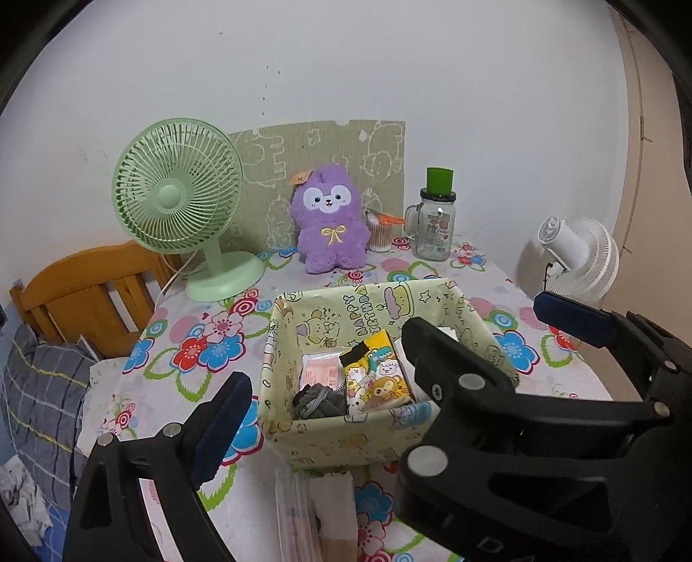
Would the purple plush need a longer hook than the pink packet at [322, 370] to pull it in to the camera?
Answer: Yes
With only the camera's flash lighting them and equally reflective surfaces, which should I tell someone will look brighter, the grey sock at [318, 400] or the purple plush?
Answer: The grey sock
